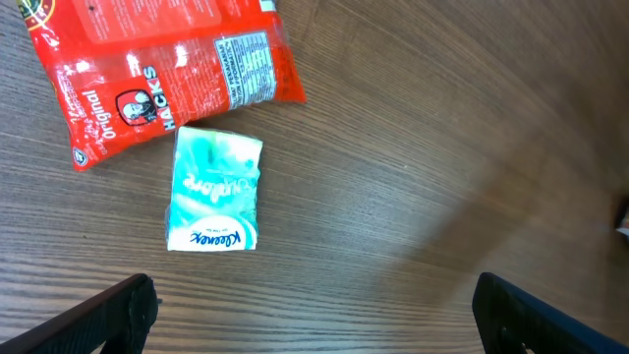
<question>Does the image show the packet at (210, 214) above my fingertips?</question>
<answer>Yes</answer>
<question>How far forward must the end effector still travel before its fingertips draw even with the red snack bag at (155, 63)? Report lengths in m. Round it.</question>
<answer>Approx. 0.10 meters</answer>
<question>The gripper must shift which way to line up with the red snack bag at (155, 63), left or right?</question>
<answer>Left</answer>
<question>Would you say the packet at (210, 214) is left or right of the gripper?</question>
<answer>Left</answer>
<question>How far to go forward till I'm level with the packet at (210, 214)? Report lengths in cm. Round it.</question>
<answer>Approx. 9 centimeters</answer>
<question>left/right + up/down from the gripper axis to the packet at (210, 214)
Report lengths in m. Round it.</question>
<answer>Left by 0.06 meters, down by 0.03 meters</answer>
